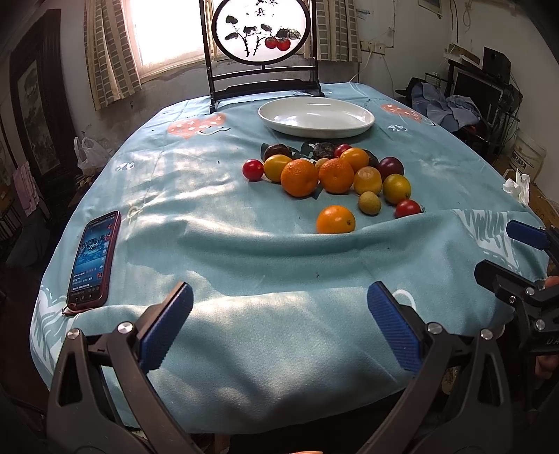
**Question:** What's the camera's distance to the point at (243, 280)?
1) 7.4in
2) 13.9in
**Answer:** 1)

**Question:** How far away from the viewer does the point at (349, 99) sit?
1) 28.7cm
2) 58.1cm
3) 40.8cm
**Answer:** 2)

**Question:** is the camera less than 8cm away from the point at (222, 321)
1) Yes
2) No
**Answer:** 2)

